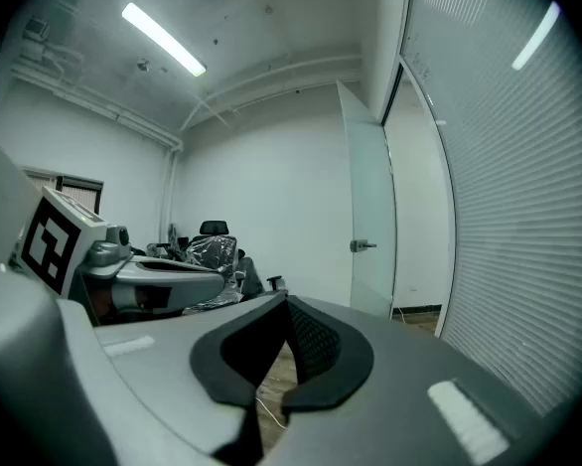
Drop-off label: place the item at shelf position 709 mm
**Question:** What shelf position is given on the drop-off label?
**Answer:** 709 mm

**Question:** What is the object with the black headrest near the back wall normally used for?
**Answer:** Sitting on

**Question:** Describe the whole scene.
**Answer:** A wide-angle view shows a pale-walled room with pipes and a light along the ceiling. Grey and black gripper parts fill the foreground, with a black-and-white marker on a block to the left. An office chair stands near the back wall, and a ribbed, see-through partition runs along the right.

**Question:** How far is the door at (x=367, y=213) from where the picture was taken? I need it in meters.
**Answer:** 0.91 m

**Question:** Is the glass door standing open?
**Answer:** Yes, it is open.

